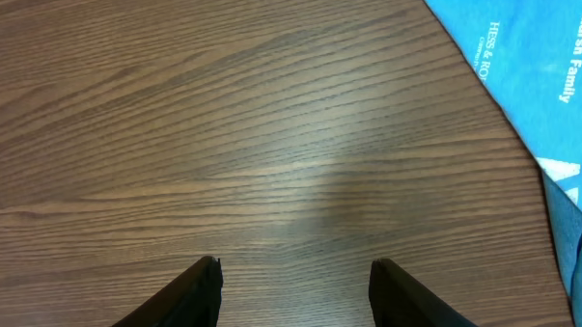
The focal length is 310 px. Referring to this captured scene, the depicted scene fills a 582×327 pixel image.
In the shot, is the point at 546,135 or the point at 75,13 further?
the point at 75,13

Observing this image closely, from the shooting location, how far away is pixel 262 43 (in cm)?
29.2

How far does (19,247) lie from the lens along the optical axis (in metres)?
0.33

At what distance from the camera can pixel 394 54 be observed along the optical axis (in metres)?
0.28

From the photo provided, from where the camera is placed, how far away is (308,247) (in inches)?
11.47

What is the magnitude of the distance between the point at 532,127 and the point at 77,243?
1.430 ft

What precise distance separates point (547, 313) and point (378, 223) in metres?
0.16

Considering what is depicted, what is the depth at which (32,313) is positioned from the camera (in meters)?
0.33

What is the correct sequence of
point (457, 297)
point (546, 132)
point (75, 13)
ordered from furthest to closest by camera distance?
1. point (75, 13)
2. point (457, 297)
3. point (546, 132)

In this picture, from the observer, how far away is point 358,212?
284mm

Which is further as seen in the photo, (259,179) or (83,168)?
(83,168)

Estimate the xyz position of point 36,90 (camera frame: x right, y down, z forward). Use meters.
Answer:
(-0.265, -0.076, 0.324)

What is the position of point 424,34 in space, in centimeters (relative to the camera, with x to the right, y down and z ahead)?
(11.8, -11.4, 27.2)

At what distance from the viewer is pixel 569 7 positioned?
0.23 m

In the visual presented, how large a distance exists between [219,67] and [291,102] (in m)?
0.08

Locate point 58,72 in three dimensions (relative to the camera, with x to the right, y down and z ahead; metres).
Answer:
(-0.239, -0.093, 0.321)

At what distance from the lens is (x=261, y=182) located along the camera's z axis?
0.29 metres

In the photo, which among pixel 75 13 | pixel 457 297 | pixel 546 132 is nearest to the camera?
pixel 546 132

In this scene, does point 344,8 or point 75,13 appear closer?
point 344,8

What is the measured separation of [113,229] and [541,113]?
0.40m

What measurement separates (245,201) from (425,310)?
0.25 m

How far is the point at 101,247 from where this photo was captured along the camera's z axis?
31.9cm

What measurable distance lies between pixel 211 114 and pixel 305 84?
0.09m
